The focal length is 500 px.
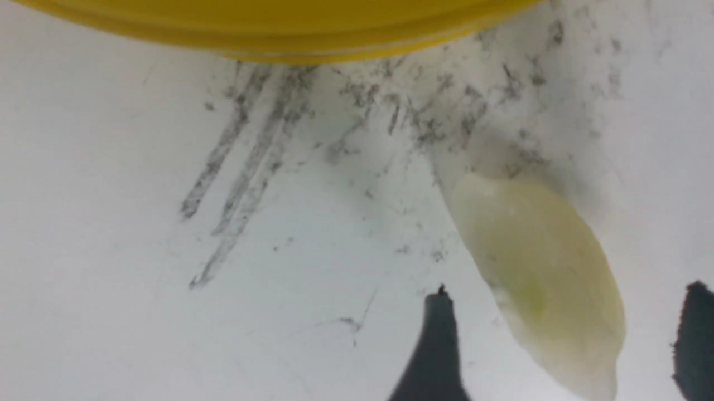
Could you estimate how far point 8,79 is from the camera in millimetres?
141

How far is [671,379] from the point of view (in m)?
0.16

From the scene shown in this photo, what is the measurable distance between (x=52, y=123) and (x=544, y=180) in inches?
5.53

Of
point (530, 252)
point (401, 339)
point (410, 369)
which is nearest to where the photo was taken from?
point (410, 369)

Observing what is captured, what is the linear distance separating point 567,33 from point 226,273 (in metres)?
0.12

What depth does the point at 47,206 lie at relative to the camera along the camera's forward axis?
149mm

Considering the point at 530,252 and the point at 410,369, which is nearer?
the point at 410,369

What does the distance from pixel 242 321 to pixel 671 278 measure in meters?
0.13

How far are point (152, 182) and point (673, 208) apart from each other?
0.15 m

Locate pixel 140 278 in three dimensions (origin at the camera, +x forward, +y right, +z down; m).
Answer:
(0.153, -0.069, 0.021)

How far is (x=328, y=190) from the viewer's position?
5.78 inches

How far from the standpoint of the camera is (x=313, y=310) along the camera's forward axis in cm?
15.5

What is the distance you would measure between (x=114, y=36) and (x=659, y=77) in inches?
5.87

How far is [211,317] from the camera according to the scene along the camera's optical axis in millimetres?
156

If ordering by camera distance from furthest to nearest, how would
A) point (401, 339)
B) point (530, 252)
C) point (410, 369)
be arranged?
1. point (401, 339)
2. point (530, 252)
3. point (410, 369)

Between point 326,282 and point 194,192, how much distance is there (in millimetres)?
47

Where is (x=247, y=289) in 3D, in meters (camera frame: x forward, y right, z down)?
(0.154, -0.036, 0.024)

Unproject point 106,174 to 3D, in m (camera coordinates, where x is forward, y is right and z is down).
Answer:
(0.147, -0.075, -0.010)

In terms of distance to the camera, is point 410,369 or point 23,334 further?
point 23,334

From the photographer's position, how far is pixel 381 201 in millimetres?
147

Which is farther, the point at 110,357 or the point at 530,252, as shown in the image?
the point at 110,357

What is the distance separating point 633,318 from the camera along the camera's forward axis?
154mm

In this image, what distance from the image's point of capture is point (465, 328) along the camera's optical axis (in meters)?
0.16
